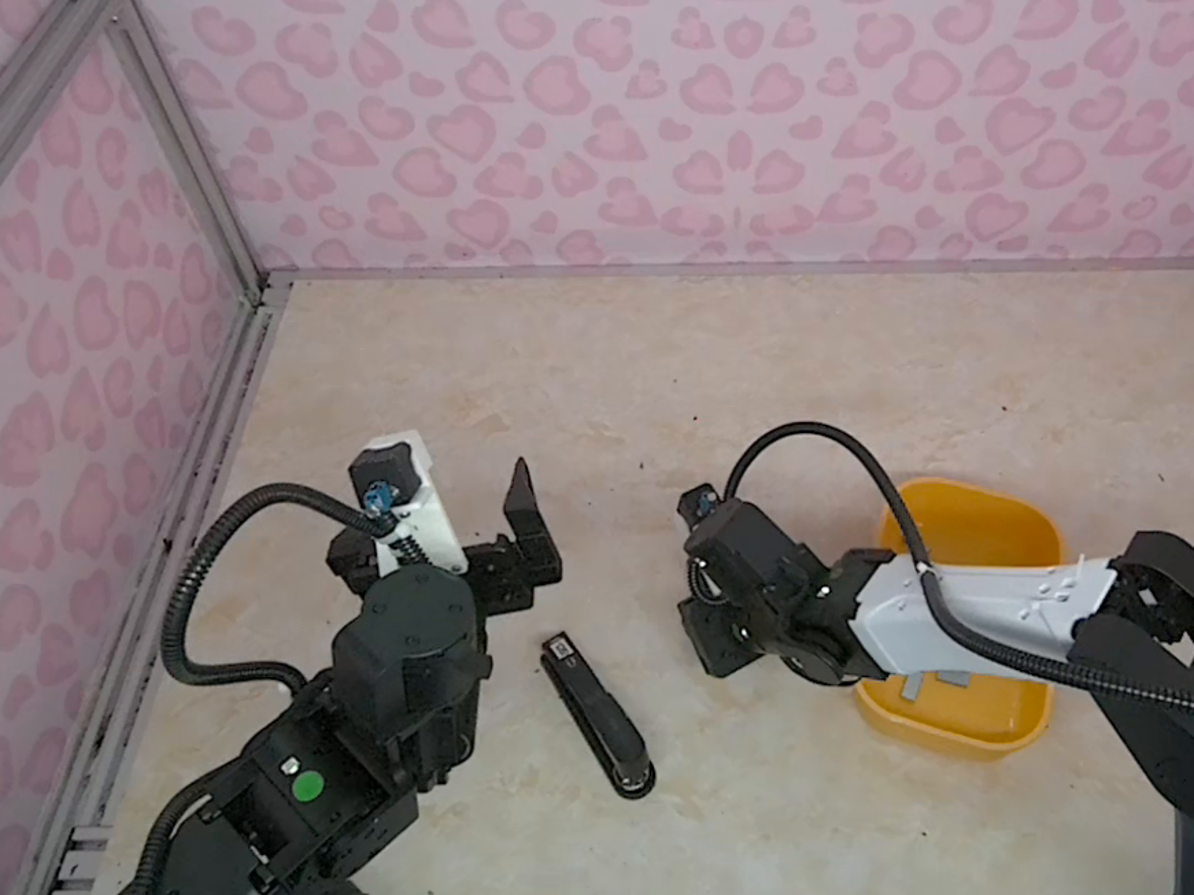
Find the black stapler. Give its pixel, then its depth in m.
(612, 733), 0.858 m
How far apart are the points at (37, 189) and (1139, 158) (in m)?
1.108
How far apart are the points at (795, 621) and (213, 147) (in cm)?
83.8
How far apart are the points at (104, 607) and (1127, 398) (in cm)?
106.6
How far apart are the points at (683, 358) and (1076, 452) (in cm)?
43.1
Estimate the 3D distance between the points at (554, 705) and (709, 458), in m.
0.295
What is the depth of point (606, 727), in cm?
86.2
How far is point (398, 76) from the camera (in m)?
1.066
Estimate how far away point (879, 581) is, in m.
0.668
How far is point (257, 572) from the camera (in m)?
0.988
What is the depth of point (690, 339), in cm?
117.7
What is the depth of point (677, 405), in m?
1.112
